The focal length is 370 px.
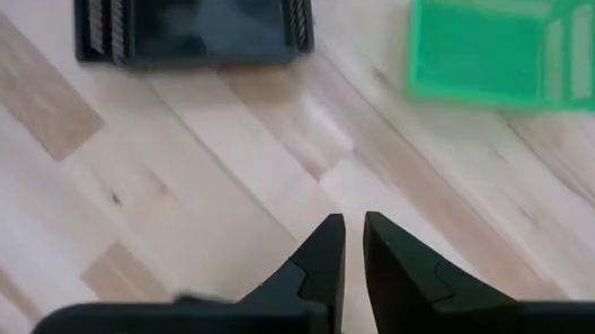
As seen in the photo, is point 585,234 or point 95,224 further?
point 585,234

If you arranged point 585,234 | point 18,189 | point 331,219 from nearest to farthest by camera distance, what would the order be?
point 331,219, point 18,189, point 585,234

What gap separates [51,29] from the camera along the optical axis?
0.953 feet

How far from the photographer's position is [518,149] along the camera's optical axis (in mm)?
309

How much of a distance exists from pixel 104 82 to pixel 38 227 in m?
0.116

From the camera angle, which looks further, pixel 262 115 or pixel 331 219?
pixel 262 115

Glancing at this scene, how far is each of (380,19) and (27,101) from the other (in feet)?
0.933

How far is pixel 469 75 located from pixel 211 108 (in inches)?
8.66

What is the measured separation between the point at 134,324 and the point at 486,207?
31.6cm

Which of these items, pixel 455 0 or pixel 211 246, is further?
pixel 455 0

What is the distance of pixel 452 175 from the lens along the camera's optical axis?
0.301m

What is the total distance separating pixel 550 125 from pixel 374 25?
17.9 cm

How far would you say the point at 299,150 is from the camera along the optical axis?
11.56 inches

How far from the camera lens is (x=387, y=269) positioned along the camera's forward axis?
3.22 inches

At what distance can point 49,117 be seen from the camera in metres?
0.283

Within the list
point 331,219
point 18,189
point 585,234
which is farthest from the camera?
point 585,234

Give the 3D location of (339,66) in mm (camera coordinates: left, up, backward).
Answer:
(-35, 83, -304)

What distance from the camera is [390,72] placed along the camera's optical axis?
0.307m

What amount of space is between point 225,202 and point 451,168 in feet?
0.607

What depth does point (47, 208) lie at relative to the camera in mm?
276

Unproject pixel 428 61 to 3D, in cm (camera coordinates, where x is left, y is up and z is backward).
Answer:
(-11.3, 9.1, -31.1)

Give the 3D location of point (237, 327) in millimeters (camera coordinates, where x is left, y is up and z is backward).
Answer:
(6, -15, -35)

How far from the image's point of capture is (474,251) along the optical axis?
0.967 feet
